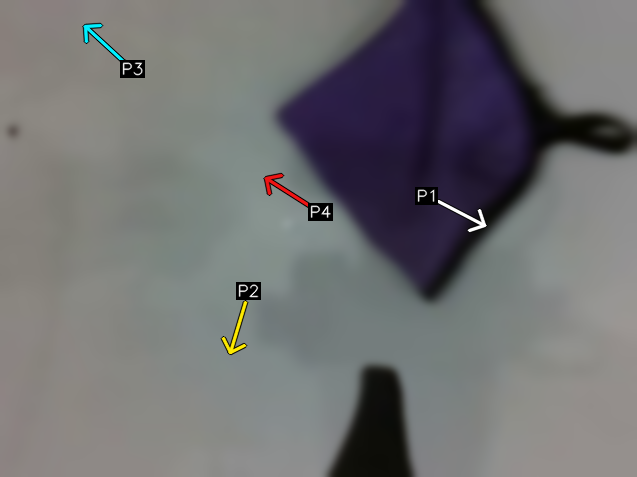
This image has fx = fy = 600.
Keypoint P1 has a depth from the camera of 12.1 in.
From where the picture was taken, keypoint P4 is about 12.3 in away.
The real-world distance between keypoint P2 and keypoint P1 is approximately 5.7 in.
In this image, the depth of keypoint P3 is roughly 12.2 in.
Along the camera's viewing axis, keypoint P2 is 12.3 in out.
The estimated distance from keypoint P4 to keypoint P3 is 4.7 in.
